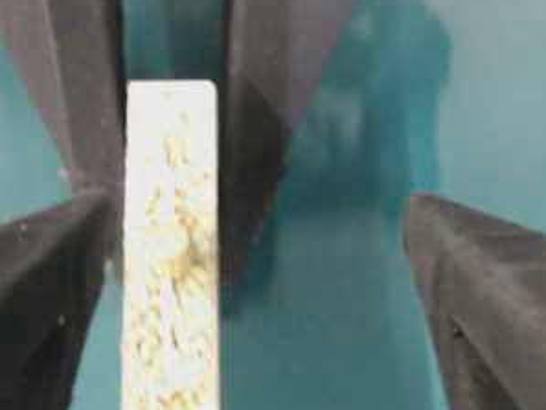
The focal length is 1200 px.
(1) At what distance from the camera does the point at [227, 350] appear? Answer in a sentence.
Solution: The point at [227, 350] appears at a camera distance of 249 mm.
(2) Has the point at [298, 136] got more than 700 mm of space between it and the camera? Answer yes or no.
Solution: no
(3) Is the point at [445, 83] less than 400 mm away from where the picture was taken? Answer yes or no.
Solution: yes
(4) Which one is less deep in the scene, the point at [10, 205] or the point at [168, 232]? Answer in a sentence.
Solution: Measured from the camera, the closer of the point at [10, 205] and the point at [168, 232] is the point at [168, 232].
(5) Distance of the point at [245, 0] from the lens? Answer in a sentence.
Solution: As far as I can tell, the point at [245, 0] is 219 mm from the camera.
(6) Straight-line distance, the point at [227, 350] to the point at [10, 205]? Answer in a sentence.
Solution: distance from the point at [227, 350] to the point at [10, 205] is roughly 58 mm
(7) camera to the point at [510, 120] distance pls
Answer in a sentence.
Solution: The camera is separated from the point at [510, 120] by 272 mm.
